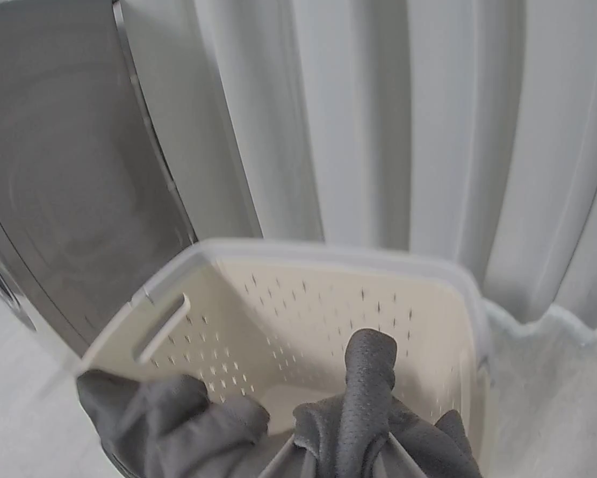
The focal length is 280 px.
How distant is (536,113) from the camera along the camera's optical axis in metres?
0.319

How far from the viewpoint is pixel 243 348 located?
46.9 cm

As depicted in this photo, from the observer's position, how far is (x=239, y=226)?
2.468ft

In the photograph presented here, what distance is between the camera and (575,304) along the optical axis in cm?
43.8

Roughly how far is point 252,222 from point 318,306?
0.426 metres

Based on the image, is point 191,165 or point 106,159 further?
point 191,165

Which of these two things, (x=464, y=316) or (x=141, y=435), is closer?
(x=141, y=435)

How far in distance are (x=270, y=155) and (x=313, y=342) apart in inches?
14.62

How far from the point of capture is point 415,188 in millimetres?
473

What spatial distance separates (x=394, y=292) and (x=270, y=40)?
1.583 ft

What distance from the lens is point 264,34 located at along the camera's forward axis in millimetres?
455

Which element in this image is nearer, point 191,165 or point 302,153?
point 302,153

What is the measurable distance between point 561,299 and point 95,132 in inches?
41.05

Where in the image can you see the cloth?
(358, 405)

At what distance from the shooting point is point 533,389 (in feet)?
1.270

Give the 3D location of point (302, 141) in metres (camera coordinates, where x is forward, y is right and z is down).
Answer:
(0.569, 0.006, -0.201)

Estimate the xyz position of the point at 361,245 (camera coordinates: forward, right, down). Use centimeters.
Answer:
(57.6, 13.2, 1.3)

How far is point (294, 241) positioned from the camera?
67.2 cm
